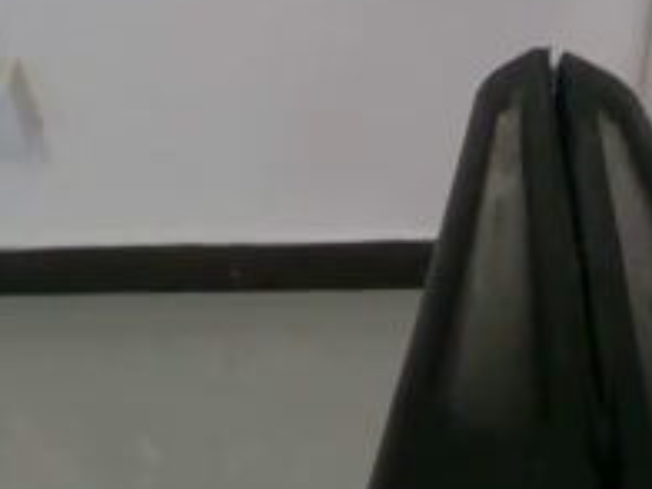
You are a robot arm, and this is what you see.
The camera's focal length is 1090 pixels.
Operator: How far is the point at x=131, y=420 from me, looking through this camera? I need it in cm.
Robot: 113.8
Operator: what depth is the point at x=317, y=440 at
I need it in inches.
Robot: 43.3
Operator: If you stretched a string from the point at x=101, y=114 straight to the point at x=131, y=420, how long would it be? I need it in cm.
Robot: 31.2
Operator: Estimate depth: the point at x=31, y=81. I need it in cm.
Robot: 101.1
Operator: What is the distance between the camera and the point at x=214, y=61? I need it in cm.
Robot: 97.3
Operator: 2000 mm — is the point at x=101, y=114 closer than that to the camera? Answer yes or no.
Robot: yes
